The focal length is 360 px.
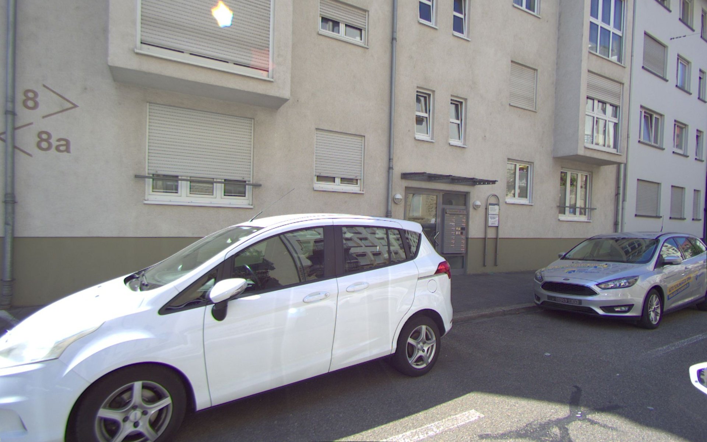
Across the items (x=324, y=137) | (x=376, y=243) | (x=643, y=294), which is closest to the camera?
(x=376, y=243)

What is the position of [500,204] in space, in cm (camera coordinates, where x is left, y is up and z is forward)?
(-423, 54, 1063)

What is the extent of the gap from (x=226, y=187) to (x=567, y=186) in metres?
11.3

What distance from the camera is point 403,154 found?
8.88m

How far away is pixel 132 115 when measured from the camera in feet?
20.3

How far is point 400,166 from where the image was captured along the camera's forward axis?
883 centimetres

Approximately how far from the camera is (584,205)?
12.5 m

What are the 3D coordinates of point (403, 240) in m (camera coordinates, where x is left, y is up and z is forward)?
(-0.49, -0.17, 3.73)

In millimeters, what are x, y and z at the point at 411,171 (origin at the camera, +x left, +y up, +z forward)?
(-1307, 1174, 8532)

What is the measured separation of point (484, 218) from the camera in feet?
33.8

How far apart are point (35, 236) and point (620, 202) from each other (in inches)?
672

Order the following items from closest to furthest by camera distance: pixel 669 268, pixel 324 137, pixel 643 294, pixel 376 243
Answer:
pixel 376 243 → pixel 643 294 → pixel 669 268 → pixel 324 137

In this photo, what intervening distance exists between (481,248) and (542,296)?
423cm

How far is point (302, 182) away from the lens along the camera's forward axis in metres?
7.69

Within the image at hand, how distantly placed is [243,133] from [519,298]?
20.7ft

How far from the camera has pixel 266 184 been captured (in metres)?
7.30

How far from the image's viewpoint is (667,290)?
5947 mm

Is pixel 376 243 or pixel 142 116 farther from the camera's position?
pixel 142 116

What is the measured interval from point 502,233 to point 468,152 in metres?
2.60

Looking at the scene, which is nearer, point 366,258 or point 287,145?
point 366,258

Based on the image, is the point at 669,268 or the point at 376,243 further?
the point at 669,268

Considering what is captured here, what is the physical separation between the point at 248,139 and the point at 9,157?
3.57m

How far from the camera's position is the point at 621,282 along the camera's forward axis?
18.4 ft
